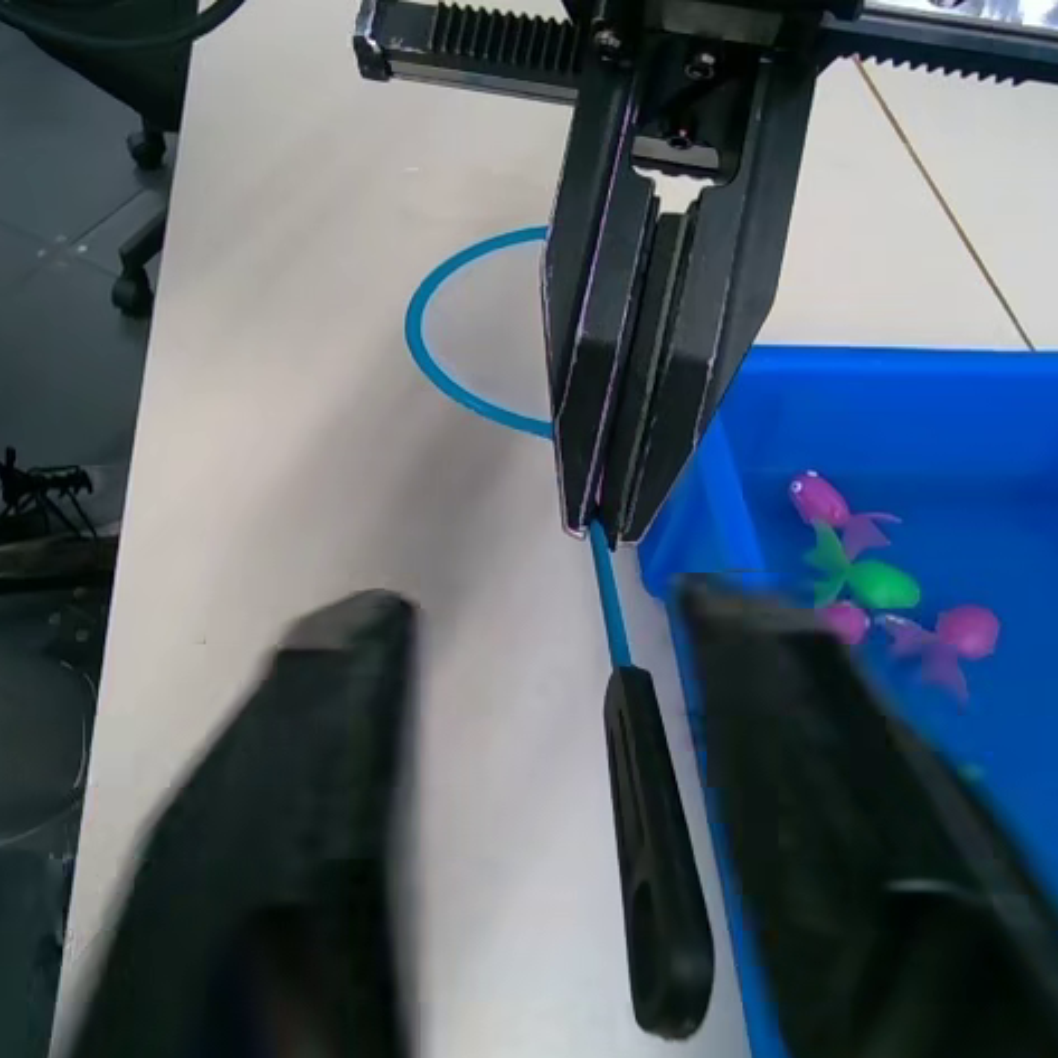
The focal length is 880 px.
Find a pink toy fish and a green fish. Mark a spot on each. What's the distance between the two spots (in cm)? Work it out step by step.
Pink toy fish: at (817, 502), depth ~ 29.4 cm
Green fish: at (882, 587), depth ~ 28.3 cm
Gap across the image ~ 3.3 cm
Depth gap = 29.4 - 28.3 = 1.1 cm
Total distance = sqrt(gap across the image**2 + depth gap**2) = sqrt(3.3**2 + 1.1**2) = 3.5 cm
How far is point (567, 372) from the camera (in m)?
0.110
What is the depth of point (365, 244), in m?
0.388
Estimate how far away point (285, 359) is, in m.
0.346
